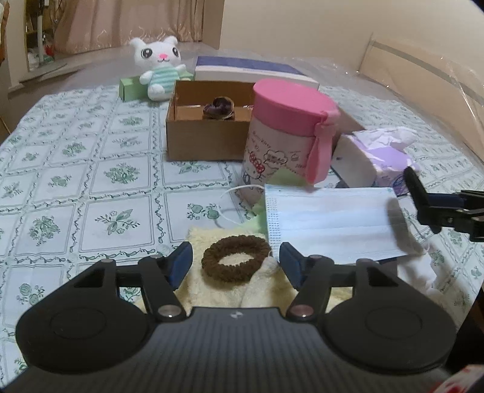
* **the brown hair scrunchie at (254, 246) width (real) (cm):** 5
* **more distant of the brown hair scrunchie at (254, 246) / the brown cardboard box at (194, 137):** brown cardboard box
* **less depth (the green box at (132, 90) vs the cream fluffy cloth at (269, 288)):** cream fluffy cloth
